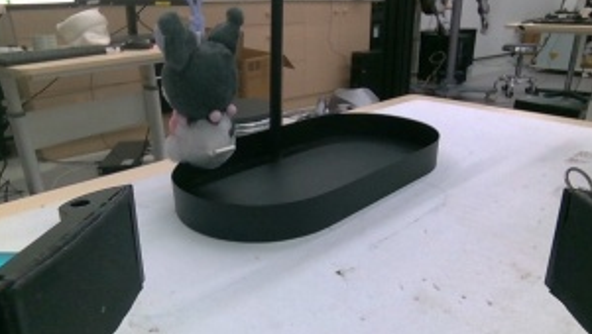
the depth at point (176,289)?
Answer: Estimated at 25.7 cm.
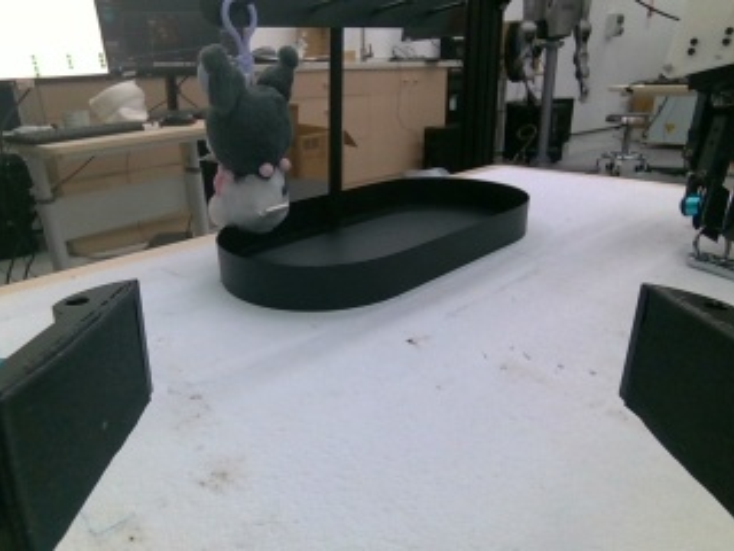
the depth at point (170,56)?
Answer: Estimated at 175.6 cm.
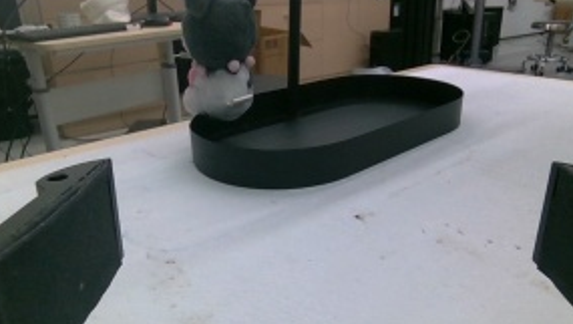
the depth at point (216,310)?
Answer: Estimated at 19.7 cm.
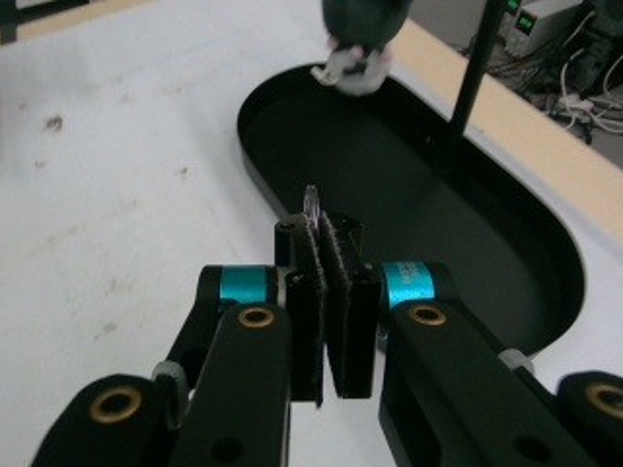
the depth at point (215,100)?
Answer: Estimated at 41.0 cm.
